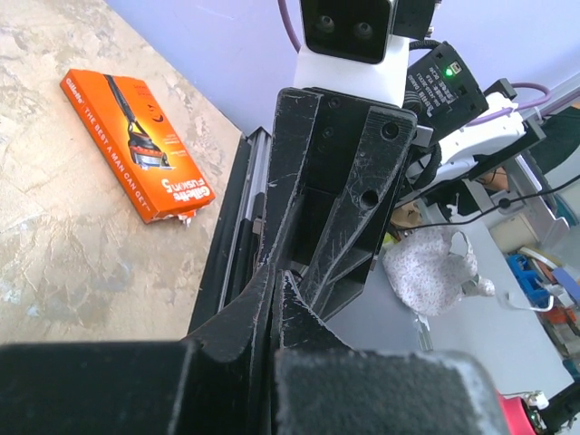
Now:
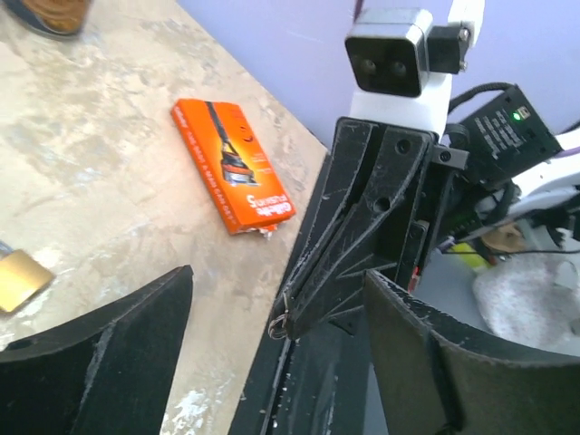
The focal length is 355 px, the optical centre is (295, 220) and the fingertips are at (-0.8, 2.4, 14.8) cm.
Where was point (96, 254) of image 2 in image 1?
out of view
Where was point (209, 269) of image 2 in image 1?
[124, 262]
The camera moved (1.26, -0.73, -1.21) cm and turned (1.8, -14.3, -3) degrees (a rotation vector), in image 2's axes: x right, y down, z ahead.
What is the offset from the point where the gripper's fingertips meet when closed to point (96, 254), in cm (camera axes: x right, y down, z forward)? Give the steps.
In image 1: out of view, so can't triangulate
Depth ≈ 29.3 cm
Right of the camera ≈ -16.7 cm
Down from the camera ≈ 2.8 cm
Offset = (right, down, depth) − fingertips = (-16.7, 2.8, 29.3) − (-0.8, 2.4, 14.8) = (-15.9, 0.4, 14.5) cm
Between the fingers? no
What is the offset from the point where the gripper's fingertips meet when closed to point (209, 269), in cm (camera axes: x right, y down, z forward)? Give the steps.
In image 1: (124, 262)
Lens distortion: small, but the parallax is too slight for a reliable depth
Depth ≈ 36.2 cm
Right of the camera = (x − centre x) × depth / focal length = (209 − 295) × 36.2 / 355 = -8.8 cm
Down from the camera = (y − centre y) × depth / focal length = (269 − 220) × 36.2 / 355 = 5.0 cm
Offset = (right, down, depth) − fingertips = (-8.8, 5.0, 36.2) − (-0.8, 2.4, 14.8) = (-8.0, 2.6, 21.4) cm
Between the fingers? no
